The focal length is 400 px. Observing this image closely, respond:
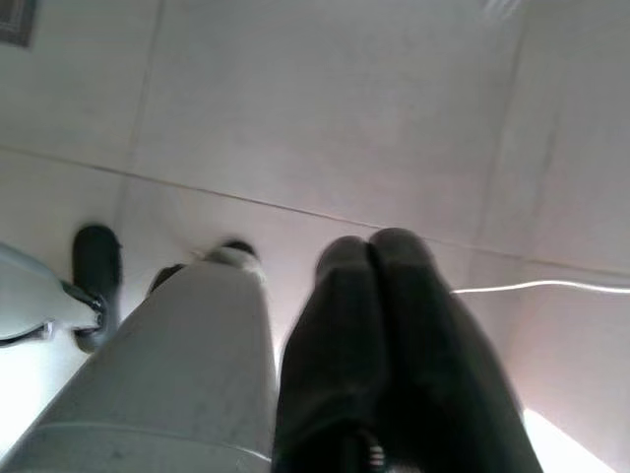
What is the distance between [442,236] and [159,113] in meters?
0.48

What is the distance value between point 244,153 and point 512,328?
1.747 feet

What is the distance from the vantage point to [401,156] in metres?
0.64

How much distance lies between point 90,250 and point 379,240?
601 millimetres

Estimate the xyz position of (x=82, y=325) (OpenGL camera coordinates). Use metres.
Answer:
(-0.295, -0.119, -0.498)

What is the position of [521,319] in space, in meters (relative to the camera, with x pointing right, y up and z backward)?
(0.350, -0.150, -0.674)

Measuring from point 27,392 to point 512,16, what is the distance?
0.96m

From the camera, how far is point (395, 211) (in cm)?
64.1

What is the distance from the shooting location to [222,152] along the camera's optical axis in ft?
2.00

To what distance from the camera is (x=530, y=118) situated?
0.65m

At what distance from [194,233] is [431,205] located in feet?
1.25

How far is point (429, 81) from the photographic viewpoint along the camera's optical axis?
2.078ft

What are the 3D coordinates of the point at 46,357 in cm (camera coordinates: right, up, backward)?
(-41.2, -19.2, -60.2)

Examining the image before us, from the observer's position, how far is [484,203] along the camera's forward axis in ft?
2.16

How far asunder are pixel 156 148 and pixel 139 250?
0.519ft

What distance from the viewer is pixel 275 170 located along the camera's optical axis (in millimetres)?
617

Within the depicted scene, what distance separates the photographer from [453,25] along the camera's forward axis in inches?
24.75

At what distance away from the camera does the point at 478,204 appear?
25.93 inches
